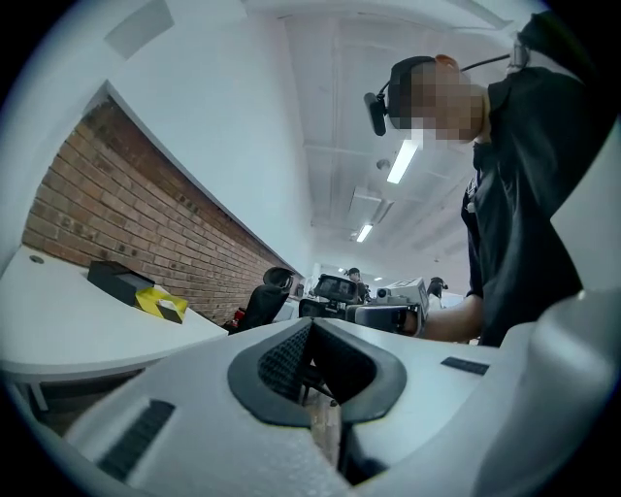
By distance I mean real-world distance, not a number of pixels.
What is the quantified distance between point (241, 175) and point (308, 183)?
2.111 m

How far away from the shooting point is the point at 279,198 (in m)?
1.893

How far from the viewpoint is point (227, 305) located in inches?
56.99

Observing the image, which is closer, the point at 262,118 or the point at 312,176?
the point at 262,118

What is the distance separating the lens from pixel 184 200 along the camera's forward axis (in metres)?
0.772

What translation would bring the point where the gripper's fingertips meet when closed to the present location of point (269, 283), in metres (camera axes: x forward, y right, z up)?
(0.870, -0.290, -0.211)

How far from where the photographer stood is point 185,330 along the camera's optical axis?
0.414 m

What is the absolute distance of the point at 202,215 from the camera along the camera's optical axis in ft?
3.111

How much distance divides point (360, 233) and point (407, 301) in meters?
4.110

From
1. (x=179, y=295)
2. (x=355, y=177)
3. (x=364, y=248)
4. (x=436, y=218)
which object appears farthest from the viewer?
(x=364, y=248)

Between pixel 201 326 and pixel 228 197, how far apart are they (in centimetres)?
88.9

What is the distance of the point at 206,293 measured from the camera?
1.119 metres

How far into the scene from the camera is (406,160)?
1.606 m

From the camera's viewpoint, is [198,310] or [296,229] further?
[296,229]

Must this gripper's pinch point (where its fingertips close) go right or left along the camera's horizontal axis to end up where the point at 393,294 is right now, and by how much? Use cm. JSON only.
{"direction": "right", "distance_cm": 15.4}

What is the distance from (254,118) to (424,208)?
148.80 inches

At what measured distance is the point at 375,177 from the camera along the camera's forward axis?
98.55 inches

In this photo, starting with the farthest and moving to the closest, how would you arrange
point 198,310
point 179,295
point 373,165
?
point 373,165, point 198,310, point 179,295

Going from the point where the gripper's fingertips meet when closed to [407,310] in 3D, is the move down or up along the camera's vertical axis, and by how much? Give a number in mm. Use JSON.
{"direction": "down", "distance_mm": 52}

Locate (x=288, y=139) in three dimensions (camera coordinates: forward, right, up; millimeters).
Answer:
(1629, -272, 1369)

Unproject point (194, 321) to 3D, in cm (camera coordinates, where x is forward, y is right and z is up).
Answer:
(52.0, -52.3, -34.5)

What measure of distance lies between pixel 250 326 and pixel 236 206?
3.077ft

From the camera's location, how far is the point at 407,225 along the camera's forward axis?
3.801 m

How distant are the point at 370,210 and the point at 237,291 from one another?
8.919 feet

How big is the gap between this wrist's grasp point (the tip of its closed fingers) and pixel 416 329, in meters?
0.205

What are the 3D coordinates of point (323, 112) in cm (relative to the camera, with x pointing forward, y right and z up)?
(157.8, 18.6, 181.9)

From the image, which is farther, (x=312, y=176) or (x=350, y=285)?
(x=312, y=176)
